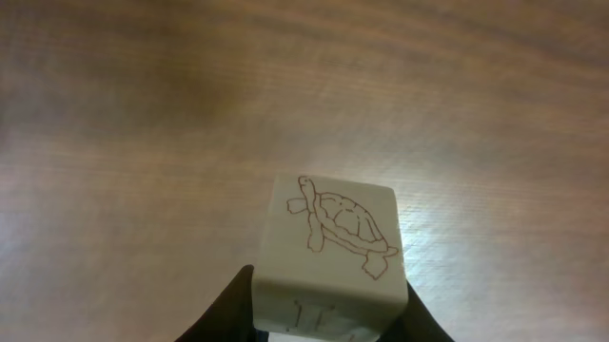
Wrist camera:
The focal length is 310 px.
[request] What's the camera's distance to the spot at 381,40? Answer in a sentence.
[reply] Looking through the camera, the spot at 381,40 is about 0.15 metres away.
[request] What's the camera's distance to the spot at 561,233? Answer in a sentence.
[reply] Looking through the camera, the spot at 561,233 is about 0.22 metres away.
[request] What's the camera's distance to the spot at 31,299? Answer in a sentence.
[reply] Looking through the camera, the spot at 31,299 is about 0.14 metres away.
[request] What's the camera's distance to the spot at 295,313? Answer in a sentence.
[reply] Looking through the camera, the spot at 295,313 is about 0.07 metres away.
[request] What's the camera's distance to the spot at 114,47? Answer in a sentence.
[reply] Looking through the camera, the spot at 114,47 is about 0.12 metres away.
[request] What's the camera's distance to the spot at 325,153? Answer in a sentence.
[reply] Looking through the camera, the spot at 325,153 is about 0.16 metres away.
